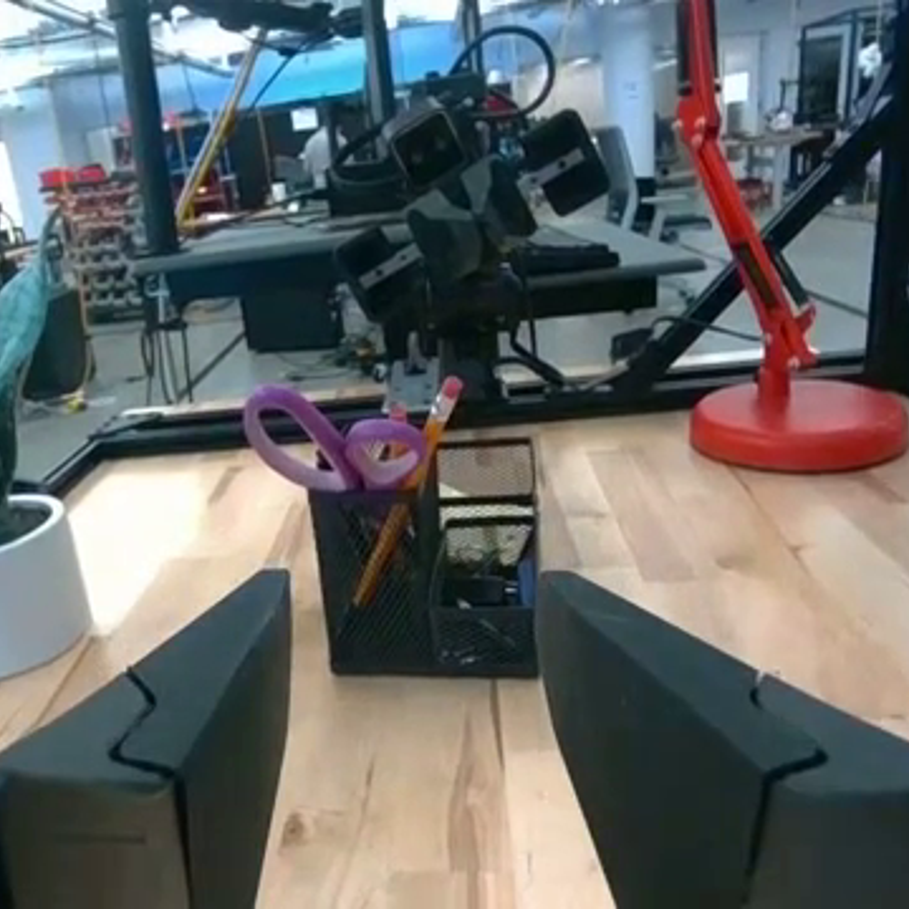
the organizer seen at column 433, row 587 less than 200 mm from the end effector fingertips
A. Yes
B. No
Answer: B.
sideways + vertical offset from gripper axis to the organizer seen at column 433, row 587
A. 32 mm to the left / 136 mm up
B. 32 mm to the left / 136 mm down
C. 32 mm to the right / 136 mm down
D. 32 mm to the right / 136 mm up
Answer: C.
